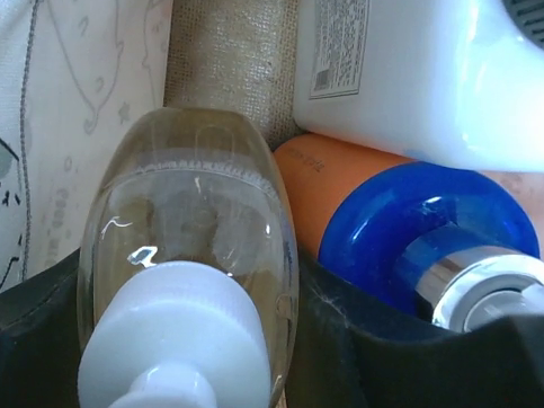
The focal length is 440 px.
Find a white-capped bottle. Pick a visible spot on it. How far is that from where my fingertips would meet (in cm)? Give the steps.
Where the fingertips would meet: pixel (194, 243), depth ≈ 14.9 cm
White-capped bottle: pixel (187, 281), depth ≈ 7.6 cm
Forward = object depth - fingertip depth = 7.6 - 14.9 = -7.3 cm
Right of the fingertips ≈ 0.2 cm
Down from the fingertips ≈ -0.3 cm
Distance = √(forward² + right² + down²) = √((-7.3)² + 0.2² + (-0.3)²) = 7.3 cm
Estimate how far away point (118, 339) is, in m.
0.07
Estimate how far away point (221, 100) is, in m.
0.23
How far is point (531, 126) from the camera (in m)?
0.08
